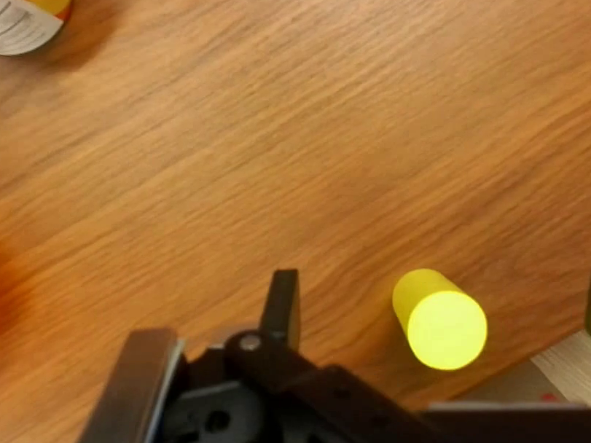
1. Out of the spot at pixel (187, 433) and the spot at pixel (355, 194), which is closer in? Reply in plain English.
The closer one is the spot at pixel (187, 433).
2. I want to know how far the spot at pixel (437, 148) is from the camera. Reply in plain English.
About 254 millimetres.
3. Camera-wise, the spot at pixel (538, 419) or the spot at pixel (29, 222), which is closer? Reply in plain English.
I'd say the spot at pixel (538, 419).
